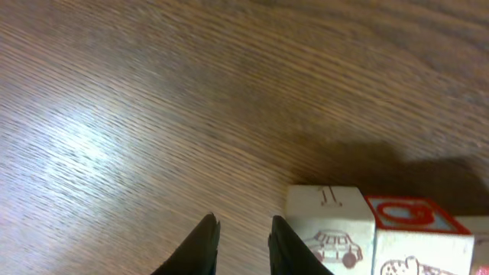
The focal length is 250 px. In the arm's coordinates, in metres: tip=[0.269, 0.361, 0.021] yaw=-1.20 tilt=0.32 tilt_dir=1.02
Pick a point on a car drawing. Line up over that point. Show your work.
Car drawing: pixel (331, 245)
Where the gripper would land: (253, 196)
Error right in the image ~ 0.033 m
Error up in the image ~ -0.002 m
Image right, in the arm's axes = (cos(yaw), sin(yaw)) = (cos(-1.20), sin(-1.20)) = (0.362, -0.932)
Image up, in the arm's axes = (-sin(yaw), cos(yaw)) = (0.932, 0.362)
Move = error right * image right + error up * image up = 0.033 * (0.362, -0.932) + (-0.002) * (0.932, 0.362) = (0.010, -0.031) m
Goal = tip + move = (0.269, 0.361) + (0.010, -0.031) = (0.279, 0.330) m
Length of the move = sqrt(0.010**2 + (-0.031)**2) = 0.033 m
Lined up already (within 0.02 m)? 0.033 >= 0.02, so no
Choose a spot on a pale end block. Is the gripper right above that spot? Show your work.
Pale end block: pixel (476, 222)
Where the gripper would land: (253, 196)
Error right in the image ~ 0.093 m
Error up in the image ~ -0.001 m
Image right, in the arm's axes = (cos(yaw), sin(yaw)) = (cos(-1.20), sin(-1.20)) = (0.362, -0.932)
Image up, in the arm's axes = (-sin(yaw), cos(yaw)) = (0.932, 0.362)
Move = error right * image right + error up * image up = 0.093 * (0.362, -0.932) + (-0.001) * (0.932, 0.362) = (0.033, -0.087) m
Goal = tip + move = (0.269, 0.361) + (0.033, -0.087) = (0.302, 0.274) m
Length of the move = sqrt(0.033**2 + (-0.087)**2) = 0.093 m
Lined up (within 0.02 m)? 0.093 >= 0.02, so no
